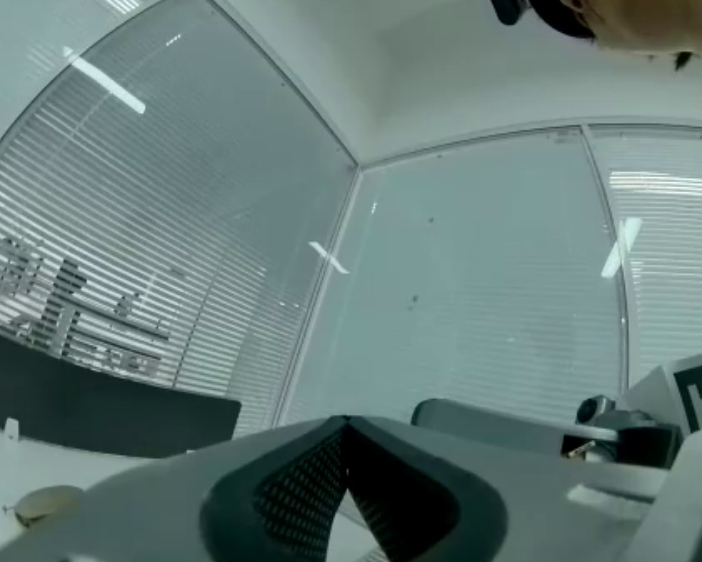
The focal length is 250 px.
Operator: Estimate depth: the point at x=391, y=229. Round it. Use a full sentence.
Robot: Judging by eye, the point at x=391, y=229 is 105 cm from the camera.
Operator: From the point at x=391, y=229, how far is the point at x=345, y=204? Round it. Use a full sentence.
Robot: The point at x=391, y=229 and the point at x=345, y=204 are 32 cm apart.
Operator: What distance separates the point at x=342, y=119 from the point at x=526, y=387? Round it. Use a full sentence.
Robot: The distance from the point at x=342, y=119 to the point at x=526, y=387 is 141 cm.
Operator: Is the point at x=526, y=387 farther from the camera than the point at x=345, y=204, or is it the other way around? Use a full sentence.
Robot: Between the point at x=345, y=204 and the point at x=526, y=387, the one that lies farther from the camera is the point at x=345, y=204.
